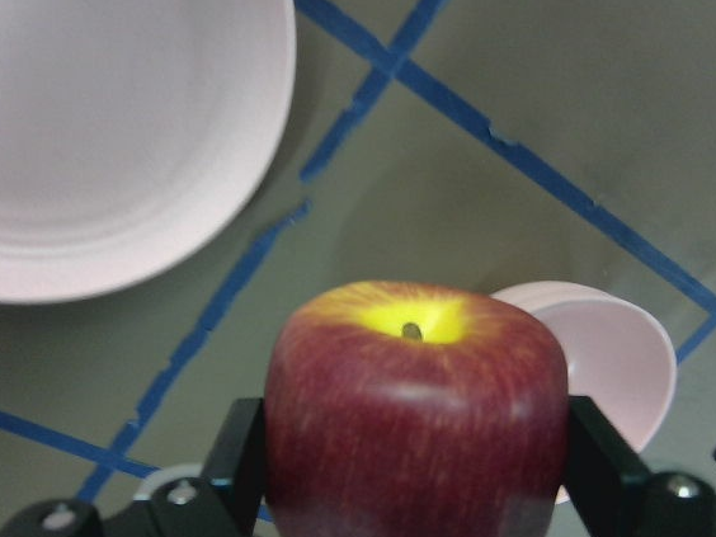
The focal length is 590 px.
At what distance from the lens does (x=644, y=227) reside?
300mm

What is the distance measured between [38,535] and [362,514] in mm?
56

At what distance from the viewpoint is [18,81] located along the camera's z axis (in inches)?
8.69

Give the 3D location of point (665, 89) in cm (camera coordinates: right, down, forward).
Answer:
(14.1, -8.2, 27.0)

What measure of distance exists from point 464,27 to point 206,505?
0.21 meters

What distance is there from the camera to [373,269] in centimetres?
28.3

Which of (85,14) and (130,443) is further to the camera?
(130,443)

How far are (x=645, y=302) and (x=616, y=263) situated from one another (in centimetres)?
3.5

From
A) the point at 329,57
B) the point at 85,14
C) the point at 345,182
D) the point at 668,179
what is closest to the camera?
the point at 85,14

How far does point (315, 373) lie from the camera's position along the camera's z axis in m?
0.12

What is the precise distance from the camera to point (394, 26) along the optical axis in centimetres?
23.9

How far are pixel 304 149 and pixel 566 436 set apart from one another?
0.16 m

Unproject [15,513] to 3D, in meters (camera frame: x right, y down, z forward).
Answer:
(-0.178, 0.127, 0.307)

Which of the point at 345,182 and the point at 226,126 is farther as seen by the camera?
the point at 345,182

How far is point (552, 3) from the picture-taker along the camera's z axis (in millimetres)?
246

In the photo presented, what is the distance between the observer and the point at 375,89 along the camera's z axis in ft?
0.81

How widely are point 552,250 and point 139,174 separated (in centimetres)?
19.6

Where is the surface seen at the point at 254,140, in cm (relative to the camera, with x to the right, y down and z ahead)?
(-3.9, -4.8, 22.6)

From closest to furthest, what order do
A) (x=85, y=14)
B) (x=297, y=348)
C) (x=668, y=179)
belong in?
(x=297, y=348)
(x=85, y=14)
(x=668, y=179)

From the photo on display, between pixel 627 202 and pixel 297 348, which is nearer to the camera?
pixel 297 348

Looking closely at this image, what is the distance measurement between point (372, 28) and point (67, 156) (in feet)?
0.43

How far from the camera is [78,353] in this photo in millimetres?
275

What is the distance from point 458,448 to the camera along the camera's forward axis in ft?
0.37
